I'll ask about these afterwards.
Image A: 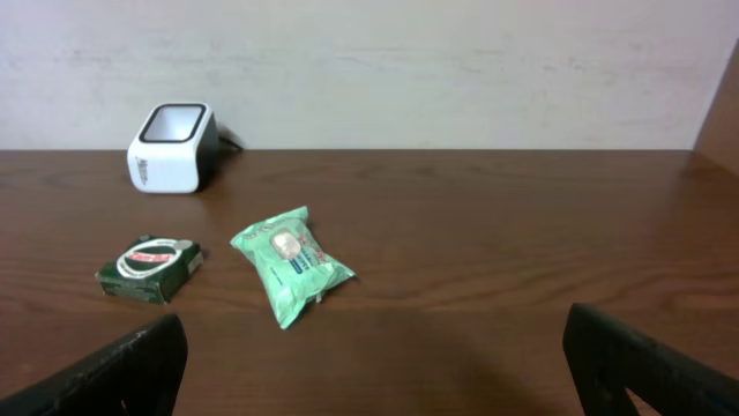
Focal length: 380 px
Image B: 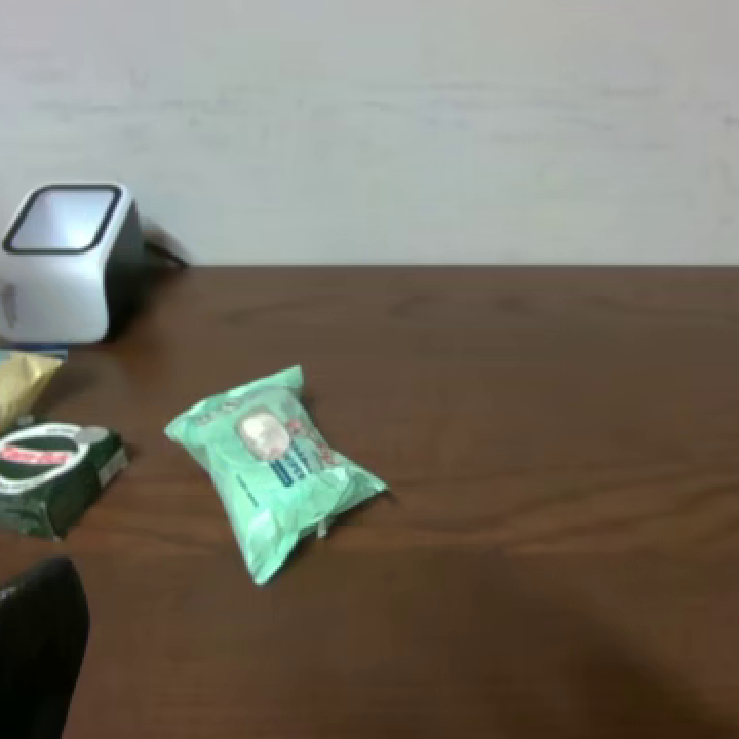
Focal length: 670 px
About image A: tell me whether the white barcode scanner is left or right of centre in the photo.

left

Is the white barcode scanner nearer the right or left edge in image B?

left

